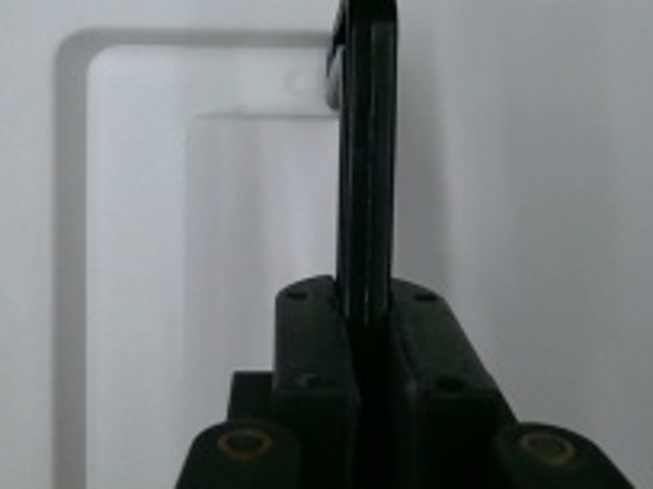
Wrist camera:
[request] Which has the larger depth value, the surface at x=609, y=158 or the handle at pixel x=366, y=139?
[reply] The surface at x=609, y=158.
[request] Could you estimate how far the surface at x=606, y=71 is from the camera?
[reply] 7.0 in.
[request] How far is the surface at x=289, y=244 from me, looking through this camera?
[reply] 6.8 in.
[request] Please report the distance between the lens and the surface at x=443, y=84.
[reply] 6.9 in.
